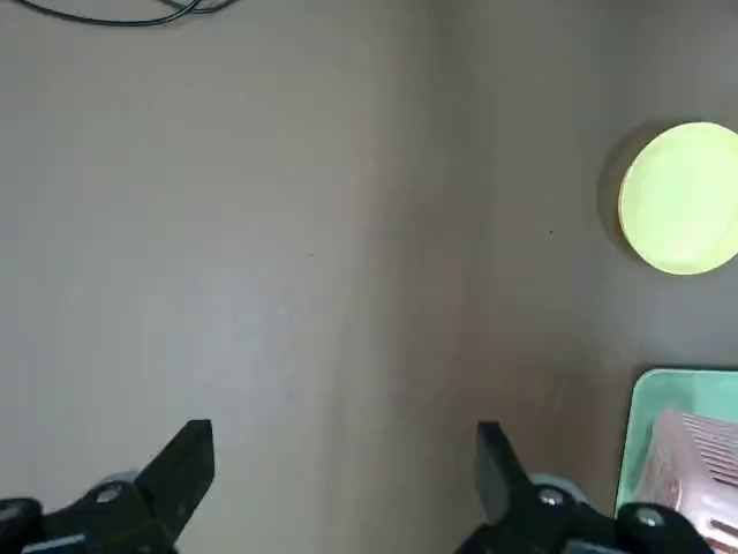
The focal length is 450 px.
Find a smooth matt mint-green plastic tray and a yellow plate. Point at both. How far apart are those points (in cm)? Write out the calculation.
Smooth matt mint-green plastic tray: pixel (706, 392), depth ≈ 60.6 cm
Yellow plate: pixel (677, 202), depth ≈ 56.4 cm
Offset in the image plane ≈ 26.2 cm
Depth offset = 60.6 - 56.4 = 4.2 cm
Distance = sqrt(offset in the image plane^2 + depth offset^2) = sqrt(26.2^2 + 4.2^2) = 26.5 cm
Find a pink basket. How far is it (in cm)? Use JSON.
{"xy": [690, 466], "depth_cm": 42.5}
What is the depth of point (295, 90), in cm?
52.3
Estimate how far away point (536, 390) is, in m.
0.59
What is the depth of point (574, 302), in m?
0.58
